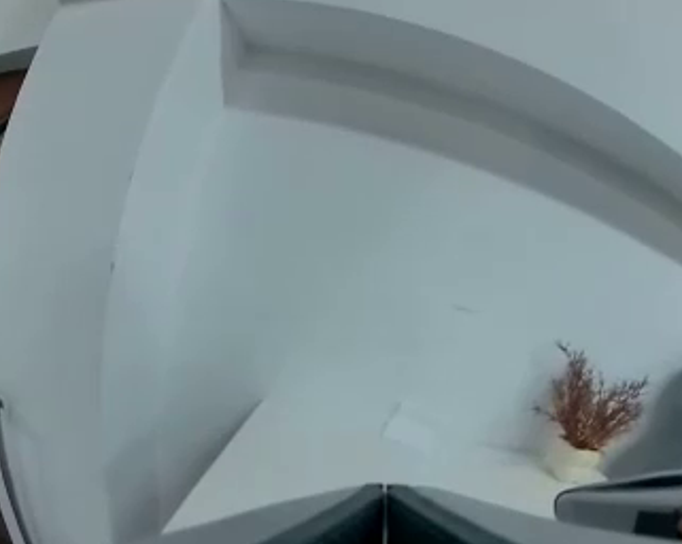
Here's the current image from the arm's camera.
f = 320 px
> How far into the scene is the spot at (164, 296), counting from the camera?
About 0.611 m.
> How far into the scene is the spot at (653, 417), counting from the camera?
About 0.566 m.
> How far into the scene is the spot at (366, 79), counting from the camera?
About 0.635 m.
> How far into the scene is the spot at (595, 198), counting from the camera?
About 0.600 m.
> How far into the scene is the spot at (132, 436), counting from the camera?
About 0.539 m.
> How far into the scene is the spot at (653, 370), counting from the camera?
About 0.573 m.
